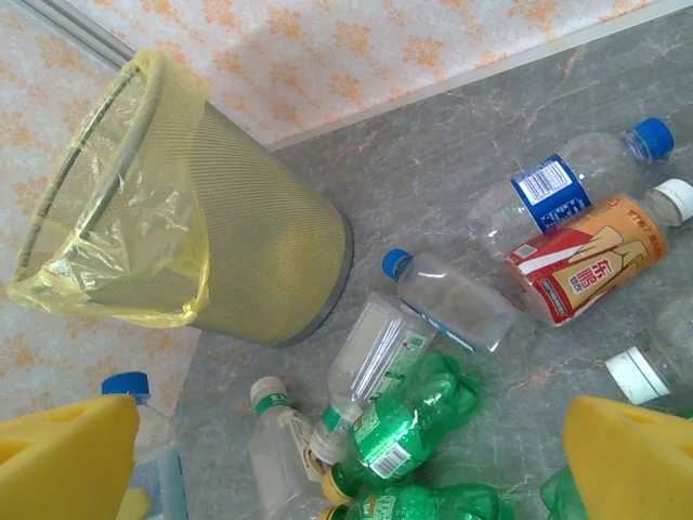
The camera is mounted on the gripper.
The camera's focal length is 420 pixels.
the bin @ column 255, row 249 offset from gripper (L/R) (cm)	left: 9.6
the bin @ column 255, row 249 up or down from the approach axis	down
